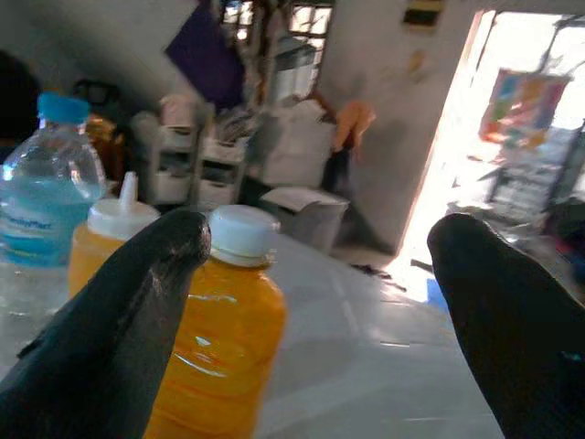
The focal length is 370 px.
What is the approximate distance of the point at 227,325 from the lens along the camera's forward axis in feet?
0.486

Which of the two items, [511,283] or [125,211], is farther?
[125,211]

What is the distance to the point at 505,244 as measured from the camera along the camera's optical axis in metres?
0.080

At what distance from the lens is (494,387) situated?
0.073 metres

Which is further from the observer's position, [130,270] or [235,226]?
[235,226]

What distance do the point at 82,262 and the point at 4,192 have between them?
0.104m

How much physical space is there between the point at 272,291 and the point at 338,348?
29.1 cm

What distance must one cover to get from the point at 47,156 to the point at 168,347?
23.6 centimetres

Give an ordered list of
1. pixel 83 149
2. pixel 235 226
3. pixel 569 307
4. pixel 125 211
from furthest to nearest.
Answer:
pixel 83 149, pixel 125 211, pixel 235 226, pixel 569 307

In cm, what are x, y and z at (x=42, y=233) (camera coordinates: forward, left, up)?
(25.5, 17.2, -1.4)

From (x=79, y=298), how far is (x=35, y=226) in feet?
0.774

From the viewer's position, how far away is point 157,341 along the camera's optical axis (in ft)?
0.227

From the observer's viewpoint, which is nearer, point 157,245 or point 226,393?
point 157,245

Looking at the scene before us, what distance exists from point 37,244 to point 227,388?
190 millimetres

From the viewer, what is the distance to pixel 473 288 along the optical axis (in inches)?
3.13

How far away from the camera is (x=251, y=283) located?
0.501 feet

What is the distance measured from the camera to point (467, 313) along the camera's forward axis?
81 millimetres

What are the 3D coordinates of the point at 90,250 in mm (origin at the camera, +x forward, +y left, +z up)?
(202, 110, -20)

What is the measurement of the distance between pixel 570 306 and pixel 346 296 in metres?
0.506

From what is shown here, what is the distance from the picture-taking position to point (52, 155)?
0.252 metres

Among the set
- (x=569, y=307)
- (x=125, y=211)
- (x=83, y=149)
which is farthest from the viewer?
(x=83, y=149)

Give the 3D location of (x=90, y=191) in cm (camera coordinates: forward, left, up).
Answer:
(26.7, 14.6, 1.6)

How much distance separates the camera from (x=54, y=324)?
0.198 ft
